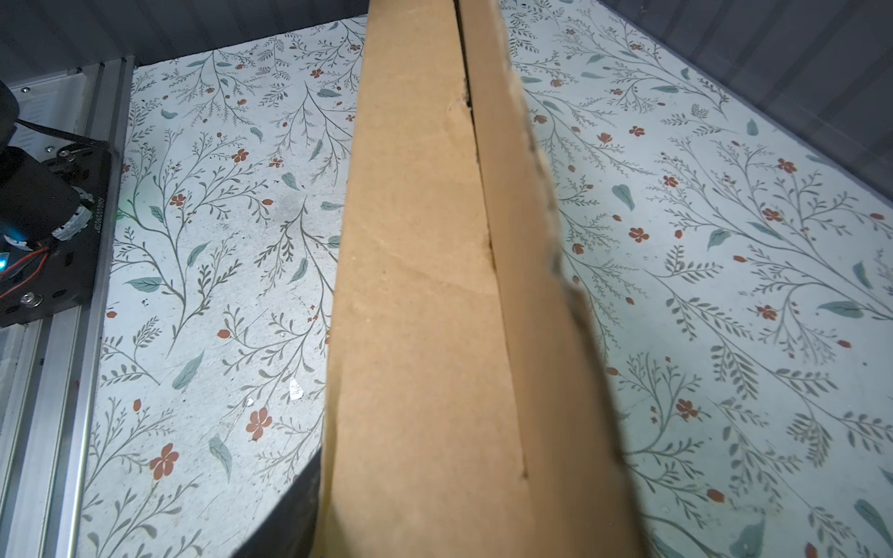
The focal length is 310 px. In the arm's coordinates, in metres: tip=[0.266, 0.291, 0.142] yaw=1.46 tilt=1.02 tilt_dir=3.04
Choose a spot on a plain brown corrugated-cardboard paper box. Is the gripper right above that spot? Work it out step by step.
Plain brown corrugated-cardboard paper box: pixel (472, 461)
Where the gripper would land: (426, 450)
Error right in the image ≈ 0.011 m
Error up in the image ≈ -0.004 m
Image right, in the arm's axes = (cos(yaw), sin(yaw)) = (cos(1.46), sin(1.46)) = (0.111, 0.994)
Image up, in the arm's axes = (-sin(yaw), cos(yaw)) = (-0.994, 0.111)
Move = error right × image right + error up × image up = 0.011 × (0.111, 0.994) + (-0.004) × (-0.994, 0.111) = (0.005, 0.010) m
New position = tip + move = (0.266, 0.291) + (0.005, 0.010) = (0.271, 0.301) m
Distance to move = √(0.005² + 0.010²) = 0.011 m
Lined up (within 0.02 m)? 0.011 < 0.02, so yes
